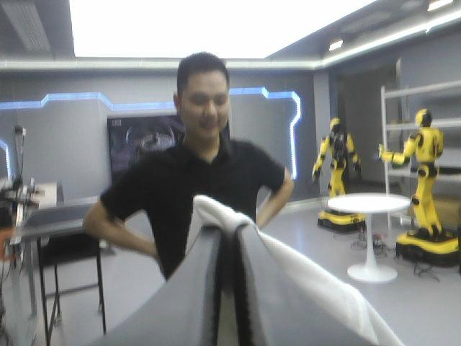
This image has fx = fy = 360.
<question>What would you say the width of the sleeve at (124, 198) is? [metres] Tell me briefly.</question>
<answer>The sleeve at (124, 198) is roughly 0.138 metres across.</answer>
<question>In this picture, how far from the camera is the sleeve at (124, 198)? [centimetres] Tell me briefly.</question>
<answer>The sleeve at (124, 198) sits 99.3 centimetres from the camera.</answer>
